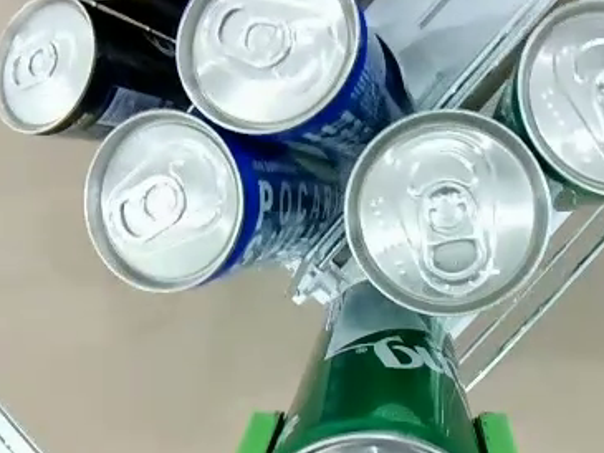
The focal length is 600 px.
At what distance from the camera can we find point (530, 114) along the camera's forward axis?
0.141 meters

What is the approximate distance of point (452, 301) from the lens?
0.147 m

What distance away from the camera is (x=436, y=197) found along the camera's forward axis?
0.478 feet

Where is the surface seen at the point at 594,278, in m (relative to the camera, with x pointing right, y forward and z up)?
(0.141, 0.263, -0.024)

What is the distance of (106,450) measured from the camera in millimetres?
347

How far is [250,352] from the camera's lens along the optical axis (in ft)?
1.033

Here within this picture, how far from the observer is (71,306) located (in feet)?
1.138

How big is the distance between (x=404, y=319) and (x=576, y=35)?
9.0 cm

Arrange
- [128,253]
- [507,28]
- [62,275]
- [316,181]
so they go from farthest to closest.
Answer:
1. [62,275]
2. [507,28]
3. [316,181]
4. [128,253]

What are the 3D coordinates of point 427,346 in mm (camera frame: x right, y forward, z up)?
(32, 149, -31)

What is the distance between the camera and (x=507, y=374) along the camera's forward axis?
277 mm

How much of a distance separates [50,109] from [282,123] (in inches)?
3.76

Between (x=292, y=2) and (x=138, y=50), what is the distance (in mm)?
84

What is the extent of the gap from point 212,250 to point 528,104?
0.092m

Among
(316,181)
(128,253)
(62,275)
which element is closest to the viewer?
(128,253)

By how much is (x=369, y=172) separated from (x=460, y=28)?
0.519ft

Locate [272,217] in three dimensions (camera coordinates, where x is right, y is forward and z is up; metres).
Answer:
(-0.009, 0.182, 0.003)

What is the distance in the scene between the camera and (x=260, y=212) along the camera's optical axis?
17.3 centimetres

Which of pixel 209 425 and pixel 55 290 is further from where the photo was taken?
pixel 55 290

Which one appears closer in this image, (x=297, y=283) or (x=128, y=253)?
(x=128, y=253)

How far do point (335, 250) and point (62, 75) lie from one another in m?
0.147

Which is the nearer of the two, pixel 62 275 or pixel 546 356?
pixel 546 356

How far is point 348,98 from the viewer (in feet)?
0.530
